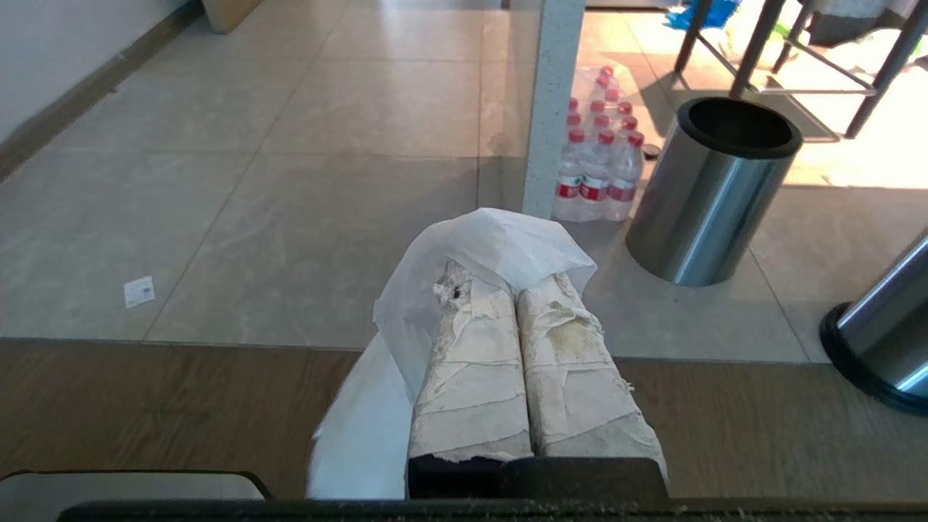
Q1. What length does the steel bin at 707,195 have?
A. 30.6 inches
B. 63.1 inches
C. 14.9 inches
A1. C

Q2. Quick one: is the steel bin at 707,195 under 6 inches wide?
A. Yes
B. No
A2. B

